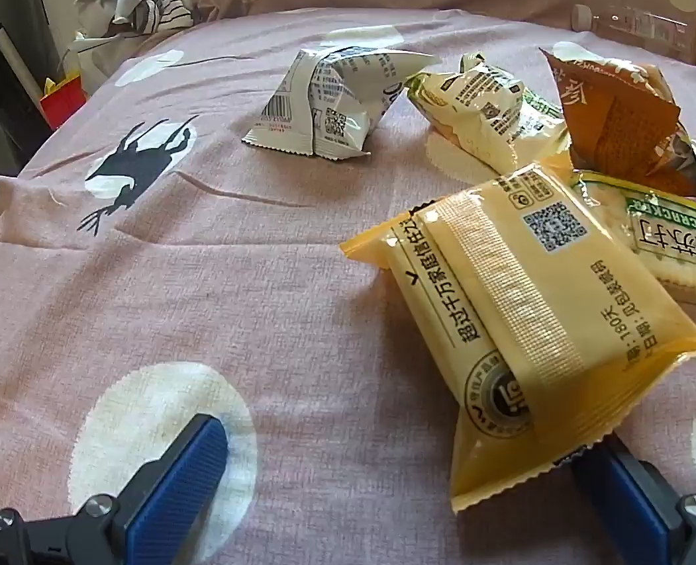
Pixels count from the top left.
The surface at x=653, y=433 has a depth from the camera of 8.8 cm.
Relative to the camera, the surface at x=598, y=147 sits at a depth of 14.1 cm.
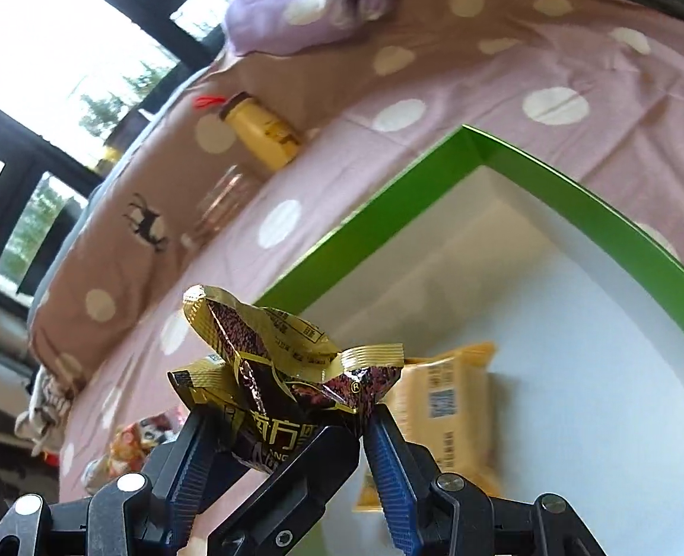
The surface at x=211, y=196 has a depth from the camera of 56.0 cm.
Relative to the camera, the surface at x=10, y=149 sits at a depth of 79.8 cm.
